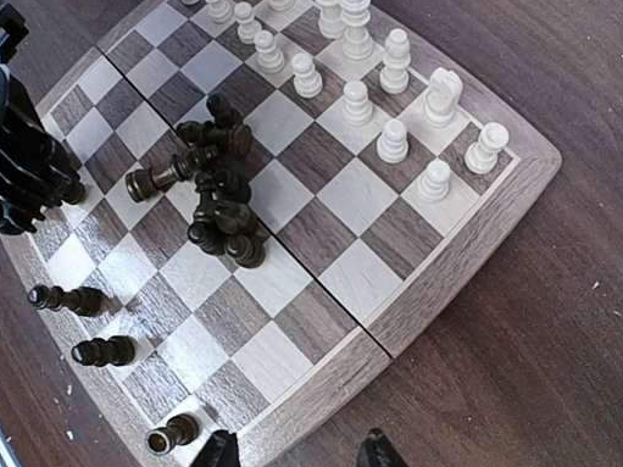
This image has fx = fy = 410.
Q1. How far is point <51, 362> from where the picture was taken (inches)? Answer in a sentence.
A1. Point <51, 362> appears at a camera distance of 9.3 inches.

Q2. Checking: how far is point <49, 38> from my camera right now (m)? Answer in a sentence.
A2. Measured from the camera, point <49, 38> is 0.300 meters away.

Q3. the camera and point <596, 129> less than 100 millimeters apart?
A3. No

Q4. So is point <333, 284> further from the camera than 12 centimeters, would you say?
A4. Yes

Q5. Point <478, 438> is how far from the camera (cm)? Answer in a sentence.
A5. Measured from the camera, point <478, 438> is 19.7 centimeters away.

